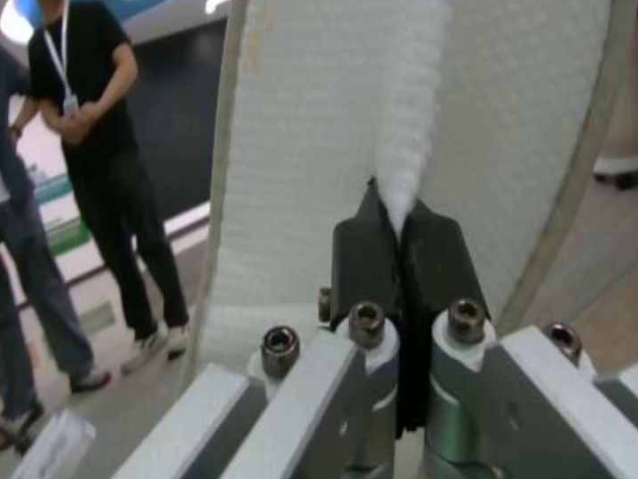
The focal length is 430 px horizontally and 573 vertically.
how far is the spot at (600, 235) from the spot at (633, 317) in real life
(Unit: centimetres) Approximately 45.8 centimetres
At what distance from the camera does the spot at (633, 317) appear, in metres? Approximately 0.917 metres
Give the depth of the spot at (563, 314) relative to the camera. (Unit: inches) Approximately 41.1 inches
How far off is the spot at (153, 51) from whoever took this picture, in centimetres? Approximately 458.2 centimetres
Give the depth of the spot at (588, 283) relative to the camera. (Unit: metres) Approximately 1.108 metres
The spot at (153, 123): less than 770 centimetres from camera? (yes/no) Yes
